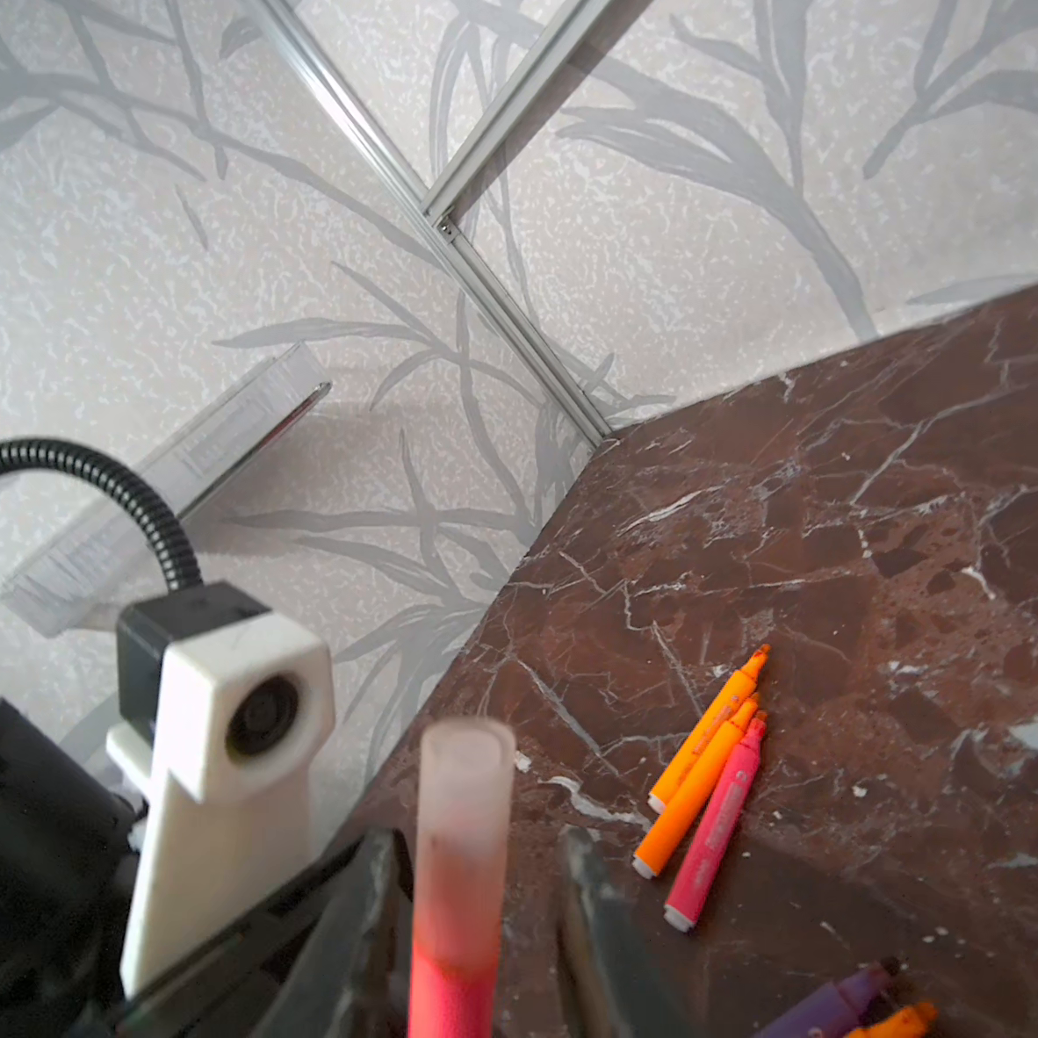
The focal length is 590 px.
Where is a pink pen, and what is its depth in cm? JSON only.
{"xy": [698, 871], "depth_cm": 31.3}
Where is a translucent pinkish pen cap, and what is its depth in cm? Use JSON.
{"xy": [464, 746], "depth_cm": 9.2}
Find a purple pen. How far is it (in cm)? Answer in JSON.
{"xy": [827, 1003], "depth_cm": 23.9}
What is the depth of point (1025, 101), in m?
0.43
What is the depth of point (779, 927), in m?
0.28
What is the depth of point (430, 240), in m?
0.83
